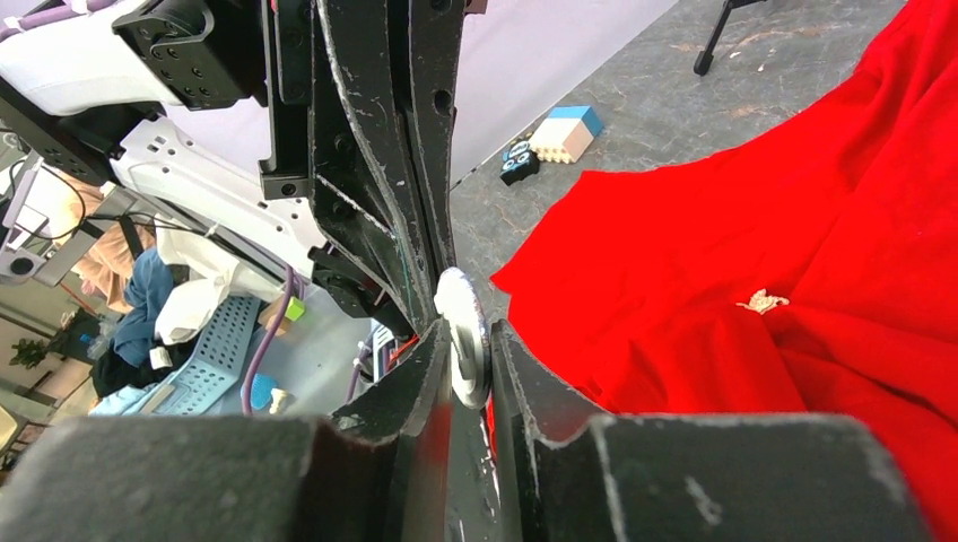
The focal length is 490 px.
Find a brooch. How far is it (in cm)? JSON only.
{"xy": [765, 302], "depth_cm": 30.3}
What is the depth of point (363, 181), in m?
0.19
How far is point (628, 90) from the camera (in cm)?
57.8
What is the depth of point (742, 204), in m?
0.37
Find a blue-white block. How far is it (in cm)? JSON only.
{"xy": [567, 132], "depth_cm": 55.0}
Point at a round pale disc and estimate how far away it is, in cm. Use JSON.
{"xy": [461, 322], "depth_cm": 14.0}
